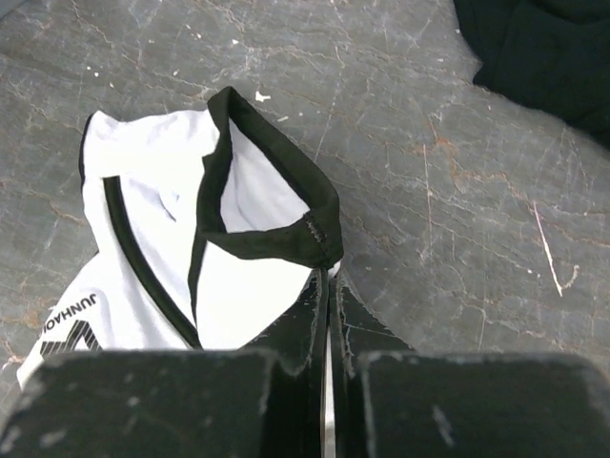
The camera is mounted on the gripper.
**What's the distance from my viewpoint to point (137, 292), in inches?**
Approximately 10.6 in.

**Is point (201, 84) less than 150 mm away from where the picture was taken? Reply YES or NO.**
NO.

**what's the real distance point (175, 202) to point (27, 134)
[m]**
About 0.123 m apart.

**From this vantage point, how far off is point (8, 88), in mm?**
Looks like 303 mm.

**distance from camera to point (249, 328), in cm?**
22.3 cm.

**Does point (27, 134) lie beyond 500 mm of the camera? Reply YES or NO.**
NO.

